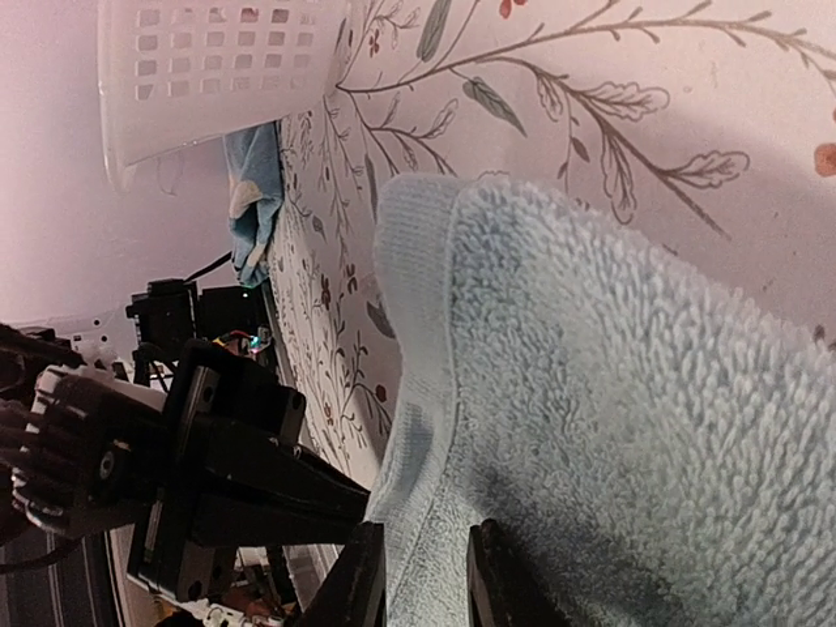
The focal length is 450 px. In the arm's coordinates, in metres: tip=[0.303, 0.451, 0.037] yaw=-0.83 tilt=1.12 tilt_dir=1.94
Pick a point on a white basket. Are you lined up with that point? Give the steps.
White basket: at (209, 65)
Going straight down, the gripper lands at: (515, 506)
Gap right in the image ≈ -0.104 m
Gap up in the image ≈ 0.148 m
Image right, in the arm's axes = (cos(yaw), sin(yaw)) = (cos(-0.83), sin(-0.83)) = (0.675, -0.738)
Image up, in the arm's axes = (-sin(yaw), cos(yaw)) = (0.738, 0.675)
Move = gap right × image right + gap up × image up = -0.104 × (0.675, -0.738) + 0.148 × (0.738, 0.675) = (0.039, 0.177) m
Goal = tip + move = (0.303, 0.451) + (0.039, 0.177) = (0.342, 0.628) m
Length of the move = √(0.039² + 0.177²) = 0.181 m
Lined up (within 0.02 m)? 0.181 ≥ 0.02, so no
